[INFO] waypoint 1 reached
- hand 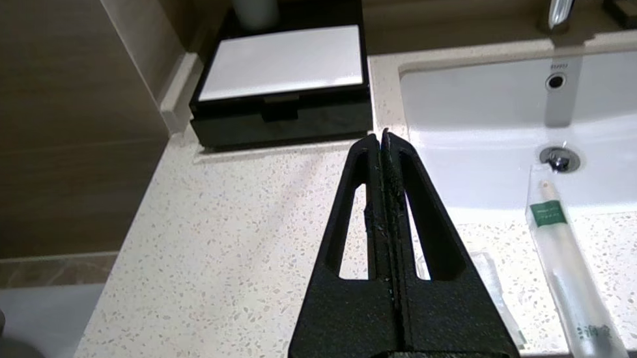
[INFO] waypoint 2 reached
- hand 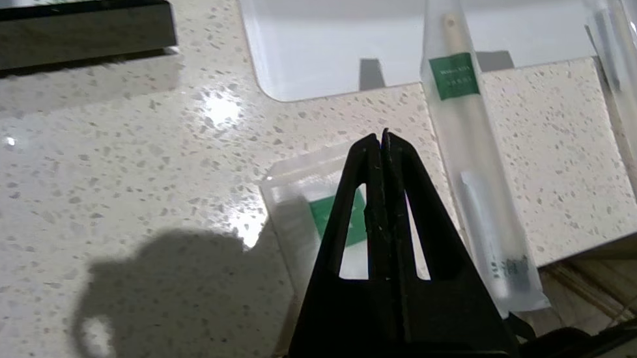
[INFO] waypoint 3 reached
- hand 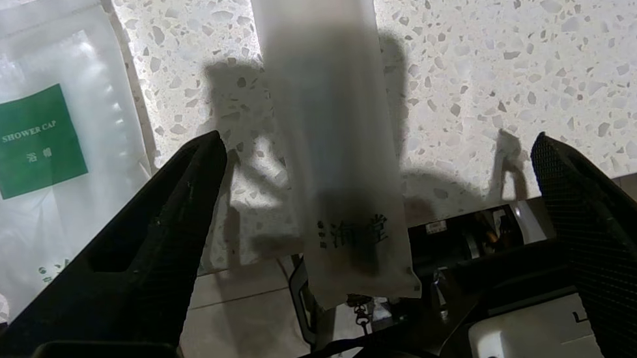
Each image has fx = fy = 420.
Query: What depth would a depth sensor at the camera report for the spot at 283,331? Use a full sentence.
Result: Relative to the camera, the spot at 283,331 sits at a depth of 106.8 centimetres.
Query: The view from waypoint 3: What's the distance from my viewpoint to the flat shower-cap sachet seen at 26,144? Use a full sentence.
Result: From the look of it, the flat shower-cap sachet seen at 26,144 is 13.3 centimetres from the camera.
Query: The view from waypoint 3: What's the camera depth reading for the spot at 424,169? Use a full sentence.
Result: The camera depth at the spot at 424,169 is 14.7 centimetres.
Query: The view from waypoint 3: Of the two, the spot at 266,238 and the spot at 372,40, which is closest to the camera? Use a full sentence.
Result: Measured from the camera, the closer of the spot at 266,238 and the spot at 372,40 is the spot at 372,40.
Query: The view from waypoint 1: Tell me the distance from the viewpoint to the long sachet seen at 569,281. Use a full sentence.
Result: Relative to the camera, the long sachet seen at 569,281 sits at a depth of 33.8 centimetres.
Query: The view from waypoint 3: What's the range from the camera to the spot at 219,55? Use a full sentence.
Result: The camera sees the spot at 219,55 at a depth of 13.9 centimetres.
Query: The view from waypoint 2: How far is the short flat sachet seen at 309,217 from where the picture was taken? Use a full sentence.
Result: The estimated depth of the short flat sachet seen at 309,217 from the camera is 21.8 centimetres.
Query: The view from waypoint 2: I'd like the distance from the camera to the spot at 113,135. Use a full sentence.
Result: The estimated depth of the spot at 113,135 from the camera is 21.4 centimetres.
